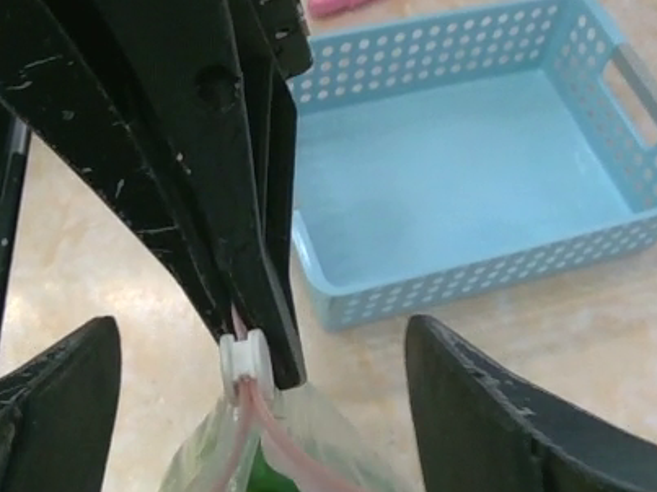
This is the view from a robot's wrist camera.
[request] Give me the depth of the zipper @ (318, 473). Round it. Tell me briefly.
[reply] The zipper @ (318, 473) has a depth from the camera of 15 cm.
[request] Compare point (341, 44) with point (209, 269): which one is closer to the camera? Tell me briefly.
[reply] Between point (209, 269) and point (341, 44), the nearer to the camera turns out to be point (209, 269).
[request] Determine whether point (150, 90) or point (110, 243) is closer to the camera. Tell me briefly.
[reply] The nearer to the camera, of point (150, 90) and point (110, 243), is point (150, 90).
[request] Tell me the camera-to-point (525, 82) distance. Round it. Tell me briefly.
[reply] Point (525, 82) is at a depth of 63 cm.
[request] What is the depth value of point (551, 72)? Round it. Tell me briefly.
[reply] In this image, the depth of point (551, 72) is roughly 63 cm.
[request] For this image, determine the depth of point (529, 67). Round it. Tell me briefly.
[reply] The camera is separated from point (529, 67) by 63 cm.
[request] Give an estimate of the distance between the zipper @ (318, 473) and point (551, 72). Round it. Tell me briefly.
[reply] Taking depth into account, the zipper @ (318, 473) and point (551, 72) are 55 cm apart.
